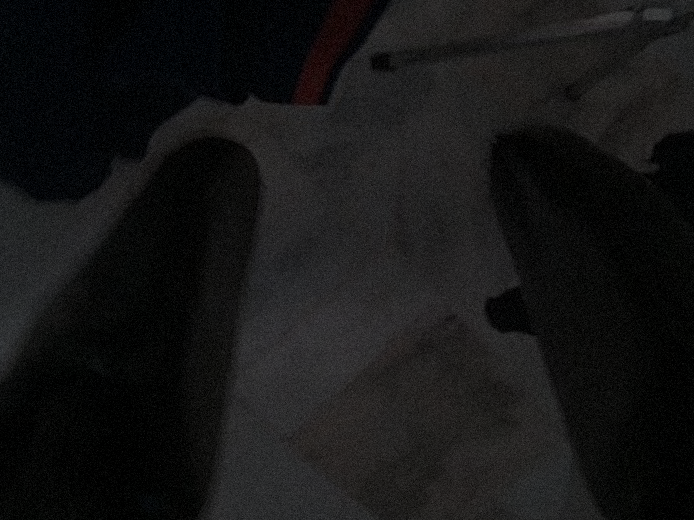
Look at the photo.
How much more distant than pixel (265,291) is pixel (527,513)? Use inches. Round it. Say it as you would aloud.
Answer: eight inches
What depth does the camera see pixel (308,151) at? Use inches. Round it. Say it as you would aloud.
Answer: thirty-four inches
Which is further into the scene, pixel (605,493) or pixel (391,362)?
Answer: pixel (391,362)
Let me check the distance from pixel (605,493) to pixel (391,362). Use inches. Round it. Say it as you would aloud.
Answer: thirty-four inches
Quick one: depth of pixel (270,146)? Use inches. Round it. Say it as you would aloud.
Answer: thirty-three inches
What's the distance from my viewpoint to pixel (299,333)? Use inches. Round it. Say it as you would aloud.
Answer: thirty-four inches
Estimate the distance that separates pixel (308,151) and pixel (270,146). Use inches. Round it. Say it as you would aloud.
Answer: two inches
